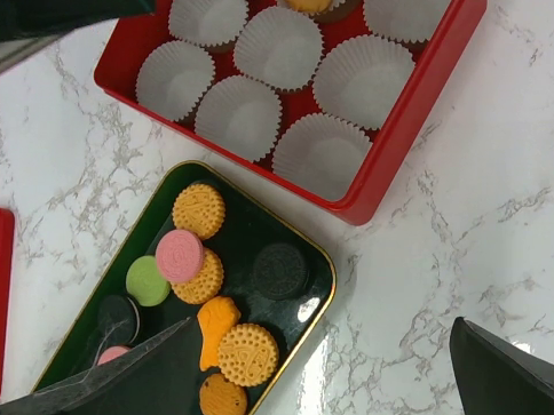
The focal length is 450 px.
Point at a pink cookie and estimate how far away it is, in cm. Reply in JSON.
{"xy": [179, 255], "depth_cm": 36.4}
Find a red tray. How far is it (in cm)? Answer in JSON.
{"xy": [136, 38], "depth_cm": 37.3}
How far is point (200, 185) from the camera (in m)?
0.373
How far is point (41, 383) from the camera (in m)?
0.399
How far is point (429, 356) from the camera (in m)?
0.319
